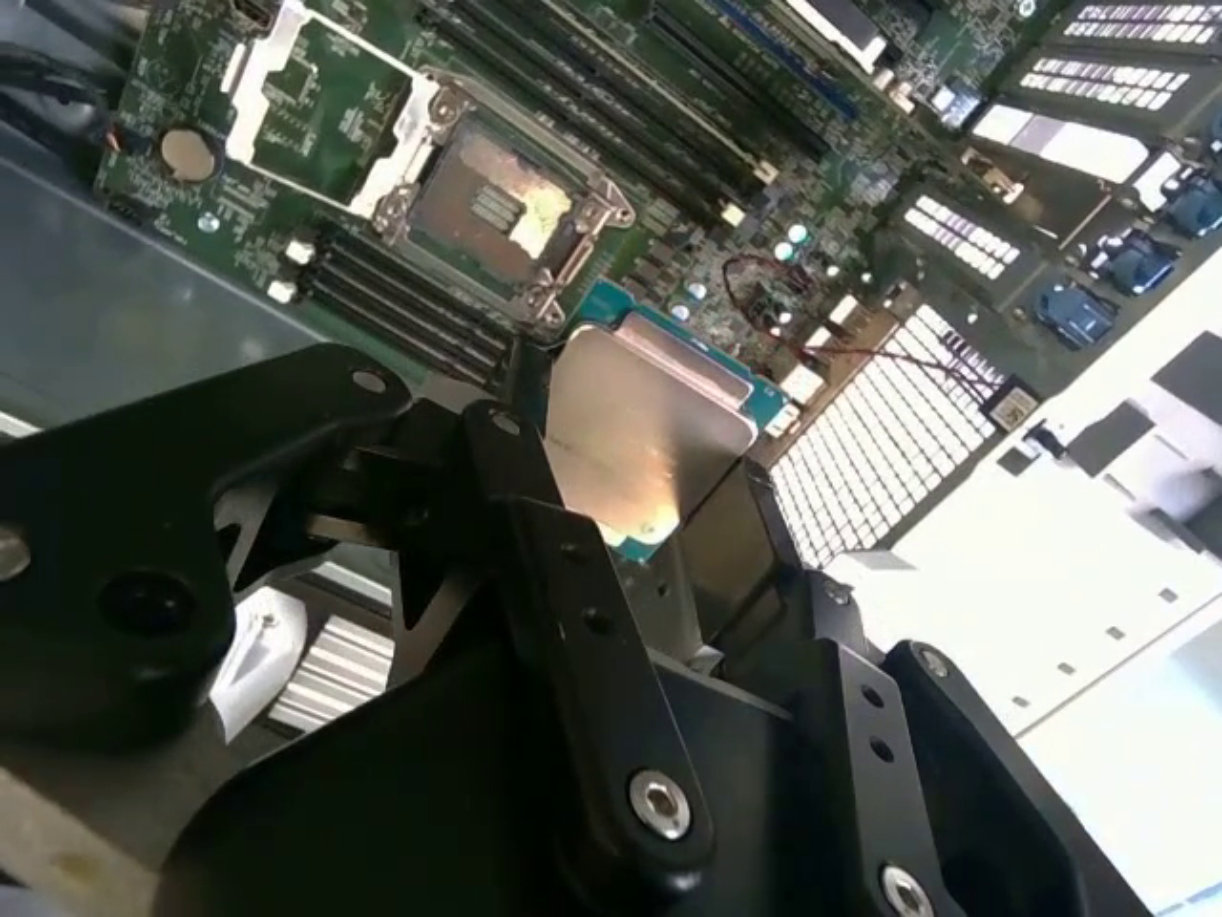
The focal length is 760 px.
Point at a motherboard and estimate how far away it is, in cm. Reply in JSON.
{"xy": [468, 161], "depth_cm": 31.0}
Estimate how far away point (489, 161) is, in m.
0.310
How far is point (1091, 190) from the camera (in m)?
0.228
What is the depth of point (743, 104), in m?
0.302
